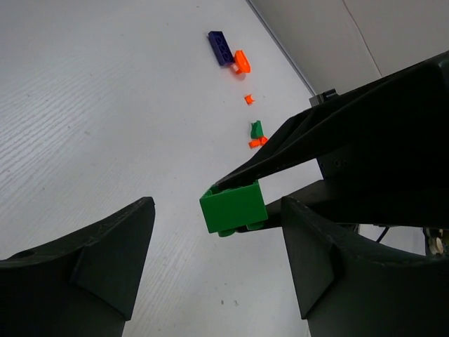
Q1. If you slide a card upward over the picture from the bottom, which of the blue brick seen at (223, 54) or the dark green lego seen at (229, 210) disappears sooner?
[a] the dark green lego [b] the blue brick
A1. [a]

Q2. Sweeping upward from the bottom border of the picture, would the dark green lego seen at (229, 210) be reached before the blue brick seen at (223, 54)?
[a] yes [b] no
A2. [a]

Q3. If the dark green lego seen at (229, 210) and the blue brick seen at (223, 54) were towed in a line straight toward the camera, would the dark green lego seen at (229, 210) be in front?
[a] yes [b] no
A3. [a]

